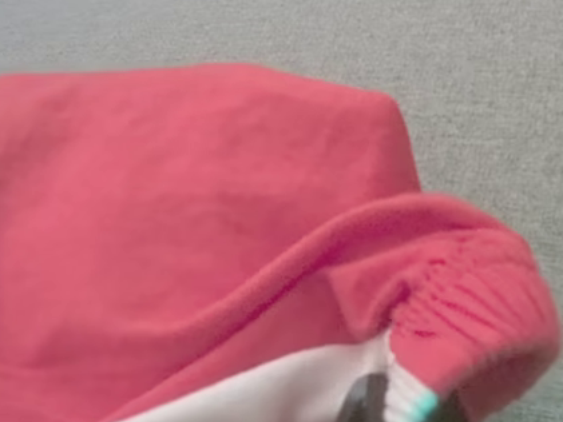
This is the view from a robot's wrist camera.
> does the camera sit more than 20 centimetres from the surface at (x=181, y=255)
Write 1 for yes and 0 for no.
0
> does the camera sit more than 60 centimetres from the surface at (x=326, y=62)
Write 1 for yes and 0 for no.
0
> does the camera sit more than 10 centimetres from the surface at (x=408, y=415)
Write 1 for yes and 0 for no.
0
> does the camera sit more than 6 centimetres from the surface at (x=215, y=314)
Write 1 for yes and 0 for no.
1
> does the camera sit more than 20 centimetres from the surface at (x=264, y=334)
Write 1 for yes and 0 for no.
0
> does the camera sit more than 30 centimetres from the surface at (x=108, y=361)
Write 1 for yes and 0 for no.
0
